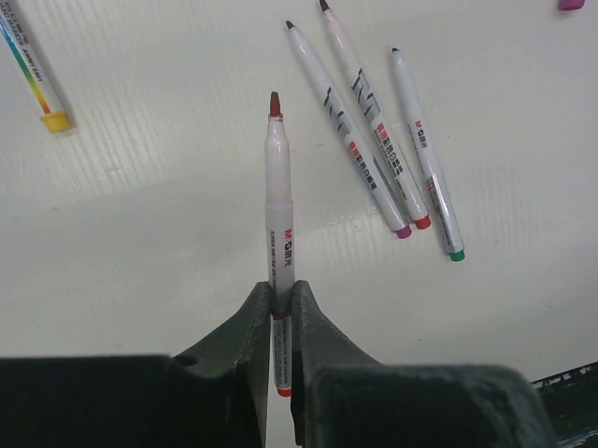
In the actual world, the spot at <461, 98> is how far from the spot at <79, 141>?

That's roughly 0.203 metres.

Please estimate how far the spot at <113, 118> lies from the spot at <196, 80>.

It comes to 0.045 metres.

how about the spot at <422, 32>, is it farther than 0.1 metres from the camera

yes

I want to know how far the spot at <79, 141> is from the camera.

It's 0.178 metres away.

